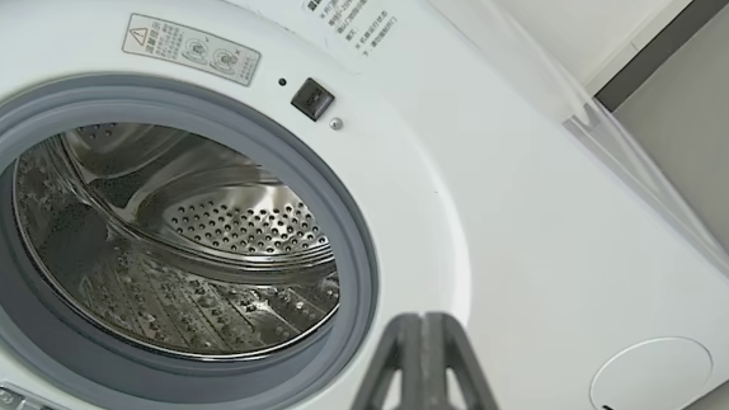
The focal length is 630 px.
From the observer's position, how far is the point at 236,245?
0.947 meters

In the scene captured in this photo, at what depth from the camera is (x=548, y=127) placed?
0.430 metres

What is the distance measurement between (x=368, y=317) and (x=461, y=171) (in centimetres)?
16.6

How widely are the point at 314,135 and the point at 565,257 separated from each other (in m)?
0.212

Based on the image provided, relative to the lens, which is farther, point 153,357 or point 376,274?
point 153,357

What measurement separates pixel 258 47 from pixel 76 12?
110 mm

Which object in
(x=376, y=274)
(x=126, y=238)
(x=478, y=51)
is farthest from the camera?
(x=126, y=238)

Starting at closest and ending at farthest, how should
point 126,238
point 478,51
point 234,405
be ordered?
point 478,51, point 234,405, point 126,238

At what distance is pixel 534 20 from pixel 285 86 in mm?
662

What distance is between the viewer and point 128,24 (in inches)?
16.66

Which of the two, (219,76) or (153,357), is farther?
(153,357)

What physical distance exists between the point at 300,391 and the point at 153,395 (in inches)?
5.79

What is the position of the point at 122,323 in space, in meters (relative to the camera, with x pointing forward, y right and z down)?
(0.672, -0.256, 0.126)

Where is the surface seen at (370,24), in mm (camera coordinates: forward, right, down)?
(400, 4, -107)

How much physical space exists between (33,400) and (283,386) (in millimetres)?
239

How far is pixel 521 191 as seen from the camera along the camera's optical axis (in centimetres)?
45.5

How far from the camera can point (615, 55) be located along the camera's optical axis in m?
1.000

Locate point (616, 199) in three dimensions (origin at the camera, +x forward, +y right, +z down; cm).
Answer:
(45.7, 18.5, -0.4)

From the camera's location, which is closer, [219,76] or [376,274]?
[219,76]

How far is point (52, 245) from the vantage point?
2.182ft

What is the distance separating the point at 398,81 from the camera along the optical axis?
41.6 cm

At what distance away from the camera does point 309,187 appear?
475 mm

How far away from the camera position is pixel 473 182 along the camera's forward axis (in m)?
0.450
